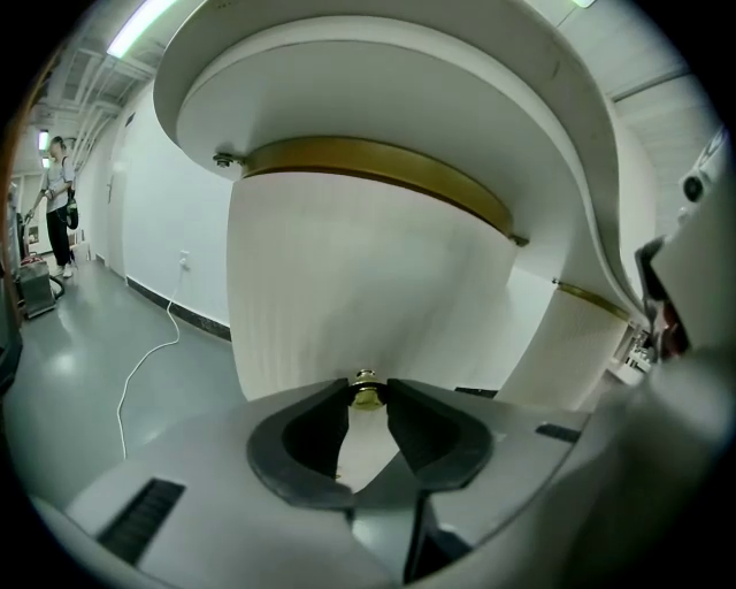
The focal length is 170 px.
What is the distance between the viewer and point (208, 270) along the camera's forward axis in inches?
28.35

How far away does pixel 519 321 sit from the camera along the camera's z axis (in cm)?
54.5

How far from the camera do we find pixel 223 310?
0.79m

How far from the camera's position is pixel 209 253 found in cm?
69.0

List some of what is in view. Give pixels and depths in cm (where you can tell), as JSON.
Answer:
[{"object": "brass band", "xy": [380, 173]}, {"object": "small brass knob", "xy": [365, 397], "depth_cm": 9.6}]

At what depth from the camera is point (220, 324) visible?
83.8cm

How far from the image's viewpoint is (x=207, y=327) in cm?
85.1

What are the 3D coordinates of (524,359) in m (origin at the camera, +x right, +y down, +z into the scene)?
(0.532, 0.223, 0.448)

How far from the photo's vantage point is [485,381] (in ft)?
2.20

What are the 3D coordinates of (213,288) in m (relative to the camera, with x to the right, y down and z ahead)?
(-0.830, -0.031, 0.751)

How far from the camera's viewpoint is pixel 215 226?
2.108 ft
